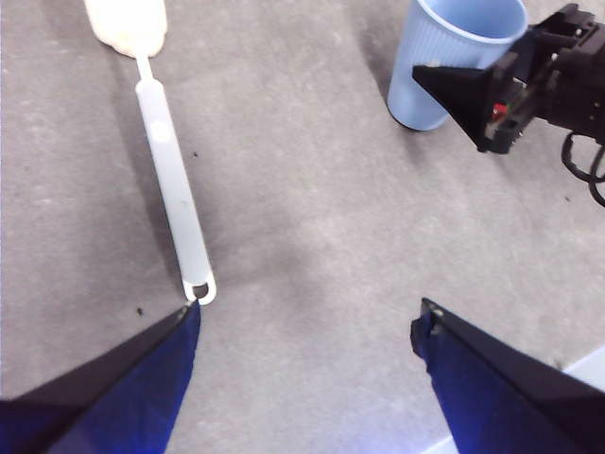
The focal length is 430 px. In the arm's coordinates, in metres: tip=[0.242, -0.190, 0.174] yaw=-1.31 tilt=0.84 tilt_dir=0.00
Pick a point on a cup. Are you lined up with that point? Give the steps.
Cup: at (434, 43)
Spot straight below the gripper: (241, 376)
Error right in the image: about 0.108 m
Error up in the image: about 0.211 m
Image right, in the arm's axes = (cos(yaw), sin(yaw)) = (cos(-1.31), sin(-1.31)) = (0.258, -0.966)
Image up, in the arm's axes = (-sin(yaw), cos(yaw)) = (0.966, 0.258)
Move = error right * image right + error up * image up = 0.108 * (0.258, -0.966) + 0.211 * (0.966, 0.258) = (0.232, -0.050) m
Goal = tip + move = (0.242, -0.190) + (0.232, -0.050) = (0.474, -0.240) m
Distance to move = sqrt(0.232^2 + (-0.050)^2) = 0.237 m
Lined up (within 0.02 m)? 0.237 >= 0.02, so no
